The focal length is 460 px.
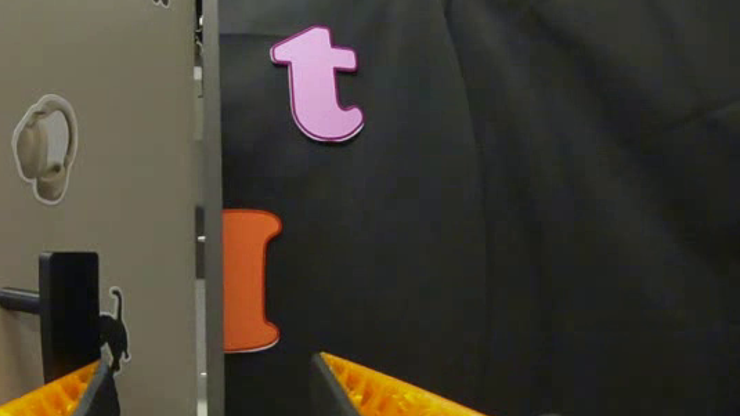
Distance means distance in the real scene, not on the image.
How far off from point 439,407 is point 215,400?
0.28 meters

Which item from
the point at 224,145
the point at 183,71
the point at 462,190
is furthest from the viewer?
the point at 462,190

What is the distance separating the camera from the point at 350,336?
2.703 ft

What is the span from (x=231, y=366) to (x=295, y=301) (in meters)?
0.18

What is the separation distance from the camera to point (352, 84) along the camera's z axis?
887 millimetres

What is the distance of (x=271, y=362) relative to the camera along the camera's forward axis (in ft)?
2.56

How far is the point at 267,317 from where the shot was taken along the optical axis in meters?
0.79

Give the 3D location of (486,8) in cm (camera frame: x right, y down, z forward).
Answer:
(32.1, -50.5, 94.4)

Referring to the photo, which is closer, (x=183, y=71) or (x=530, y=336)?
(x=183, y=71)

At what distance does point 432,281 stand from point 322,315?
0.23 m

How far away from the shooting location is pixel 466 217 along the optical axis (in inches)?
35.99

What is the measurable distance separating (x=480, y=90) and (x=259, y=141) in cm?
51.8

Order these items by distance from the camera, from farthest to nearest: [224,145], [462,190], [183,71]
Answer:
1. [462,190]
2. [224,145]
3. [183,71]

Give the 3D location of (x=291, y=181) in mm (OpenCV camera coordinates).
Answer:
(-148, -56, 822)

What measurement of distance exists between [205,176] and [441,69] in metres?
0.77

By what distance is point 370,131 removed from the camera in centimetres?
88.3

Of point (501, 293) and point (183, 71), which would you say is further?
point (501, 293)

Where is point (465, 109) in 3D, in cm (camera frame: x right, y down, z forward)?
(22.4, -23.3, 95.4)

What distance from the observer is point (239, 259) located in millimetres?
782

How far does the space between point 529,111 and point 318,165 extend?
45.9 cm

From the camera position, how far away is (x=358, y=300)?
2.740ft

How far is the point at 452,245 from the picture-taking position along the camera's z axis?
0.90m

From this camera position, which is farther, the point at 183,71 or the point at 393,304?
the point at 393,304
